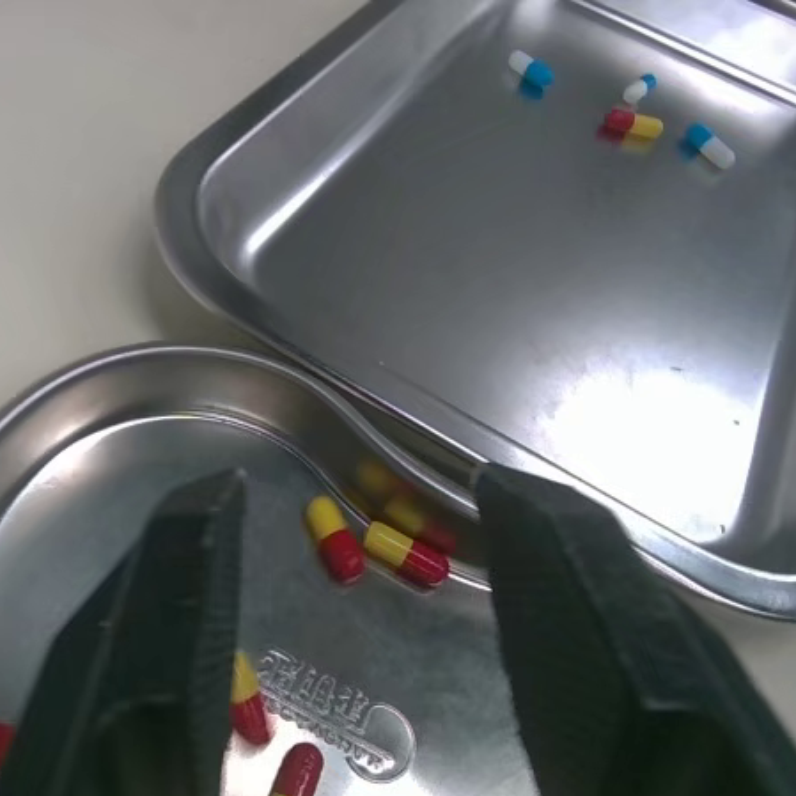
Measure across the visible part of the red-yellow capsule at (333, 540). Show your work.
True size ~ 2.0 cm
Edge pixels: (312, 502), (356, 579)
Size in the image = sqrt((356 - 312)**2 + (579 - 502)**2) = 89 px
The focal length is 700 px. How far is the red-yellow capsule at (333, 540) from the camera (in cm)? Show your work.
Distance = focal length * true size / size in the image = 700 * 2.0 / 89 = 15.7 cm
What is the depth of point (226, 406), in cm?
17.3
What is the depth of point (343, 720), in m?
0.144
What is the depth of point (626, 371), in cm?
20.8
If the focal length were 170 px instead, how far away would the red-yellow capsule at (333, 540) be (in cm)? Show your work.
Distance = focal length * true size / size in the image = 170 * 2.0 / 89 = 3.8 cm
